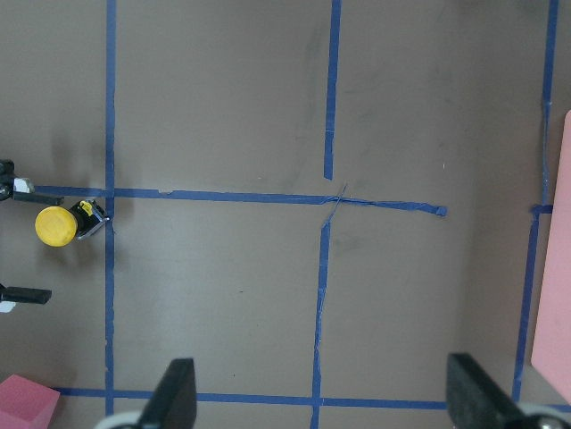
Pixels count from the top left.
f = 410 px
(1) The pink foam cube at x=28, y=402 — how far ahead of the fingertips along the approach axis? [cm]
Solution: 27.1
(2) In the gripper's camera frame: up or down to point at the pink foam cube at x=28, y=402?
Solution: down
(3) How far left/right must the TCP travel to sit in line with the pink foam cube at x=28, y=402? [cm] Count right as positive.
Solution: -29.8
